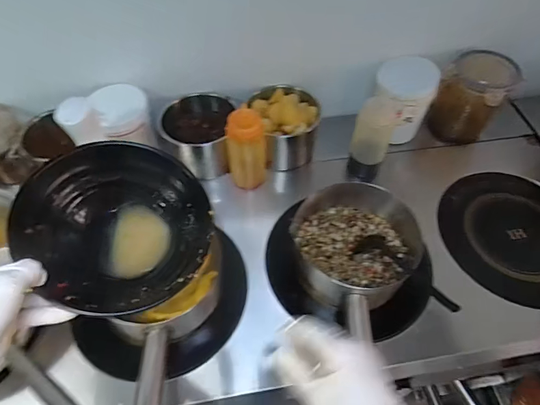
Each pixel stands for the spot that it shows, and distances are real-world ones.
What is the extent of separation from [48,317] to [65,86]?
107.0 centimetres

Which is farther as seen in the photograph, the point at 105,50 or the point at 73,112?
the point at 105,50

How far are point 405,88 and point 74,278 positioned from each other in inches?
29.31

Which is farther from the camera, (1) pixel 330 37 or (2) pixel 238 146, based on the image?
(1) pixel 330 37

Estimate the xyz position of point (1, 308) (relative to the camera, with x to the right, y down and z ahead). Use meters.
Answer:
(-0.204, 0.080, 0.290)

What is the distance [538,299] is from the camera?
27.38 inches

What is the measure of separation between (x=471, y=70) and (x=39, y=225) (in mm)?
820

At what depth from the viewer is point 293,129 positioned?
28.52 inches

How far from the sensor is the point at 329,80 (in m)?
0.961

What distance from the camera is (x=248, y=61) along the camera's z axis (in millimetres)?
941

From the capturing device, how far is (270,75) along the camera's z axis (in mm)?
946

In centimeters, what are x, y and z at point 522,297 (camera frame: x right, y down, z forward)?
(47.0, 17.6, 70.9)

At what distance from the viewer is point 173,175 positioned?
1.477 ft

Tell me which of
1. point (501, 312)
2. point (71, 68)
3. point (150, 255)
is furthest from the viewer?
point (71, 68)

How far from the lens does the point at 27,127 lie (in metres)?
0.752

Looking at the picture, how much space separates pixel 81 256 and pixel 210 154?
15.26 inches

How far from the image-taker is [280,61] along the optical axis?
93.9 cm

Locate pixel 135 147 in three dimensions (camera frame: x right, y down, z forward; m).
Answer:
(-0.155, -0.063, 0.438)

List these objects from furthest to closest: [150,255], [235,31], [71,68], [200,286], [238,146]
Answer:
[71,68], [235,31], [238,146], [200,286], [150,255]

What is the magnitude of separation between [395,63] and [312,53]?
221mm

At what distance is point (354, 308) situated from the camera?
566 millimetres

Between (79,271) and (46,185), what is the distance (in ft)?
0.316

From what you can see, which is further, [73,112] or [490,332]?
[490,332]
